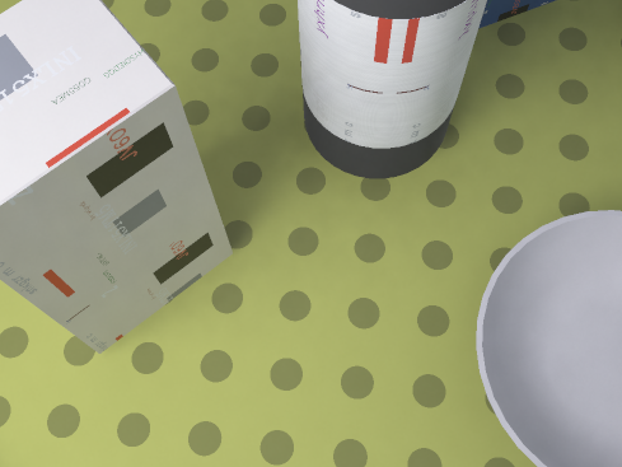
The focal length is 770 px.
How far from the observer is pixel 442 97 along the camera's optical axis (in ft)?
1.269

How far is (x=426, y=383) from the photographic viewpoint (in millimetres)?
414

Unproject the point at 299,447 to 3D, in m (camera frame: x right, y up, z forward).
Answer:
(-0.006, -0.111, 0.403)

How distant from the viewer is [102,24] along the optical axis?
0.914 feet

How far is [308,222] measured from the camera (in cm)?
44.7

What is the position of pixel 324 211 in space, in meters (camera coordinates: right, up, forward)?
(0.008, 0.013, 0.449)

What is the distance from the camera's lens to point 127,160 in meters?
0.287

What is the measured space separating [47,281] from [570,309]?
0.890 ft

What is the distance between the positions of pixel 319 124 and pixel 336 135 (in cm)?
1.3

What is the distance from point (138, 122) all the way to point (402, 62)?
12.8 cm

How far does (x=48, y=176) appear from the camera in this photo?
26.1cm

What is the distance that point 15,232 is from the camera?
0.898 feet

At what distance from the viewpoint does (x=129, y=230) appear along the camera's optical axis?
33.2 cm

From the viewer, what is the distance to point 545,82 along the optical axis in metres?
0.477

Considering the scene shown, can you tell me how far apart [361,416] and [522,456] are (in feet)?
0.275

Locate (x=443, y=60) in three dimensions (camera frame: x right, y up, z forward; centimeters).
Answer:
(6.0, 7.8, 34.9)
